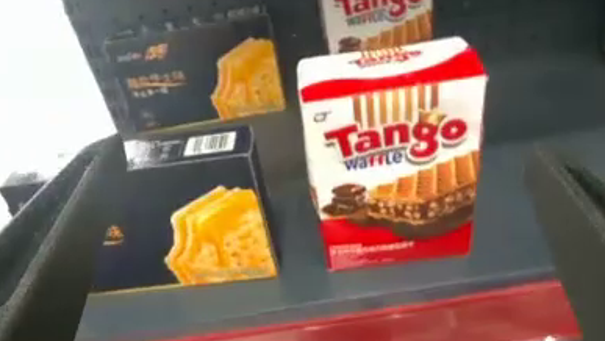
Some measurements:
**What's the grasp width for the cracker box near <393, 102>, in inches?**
That'd be about 3.9 inches.

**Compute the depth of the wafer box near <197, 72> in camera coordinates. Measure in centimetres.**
Depth: 50.1 centimetres.

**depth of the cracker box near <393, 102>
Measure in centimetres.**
It's roughly 28.1 centimetres from the lens.

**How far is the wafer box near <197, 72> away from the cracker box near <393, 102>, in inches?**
10.7 inches

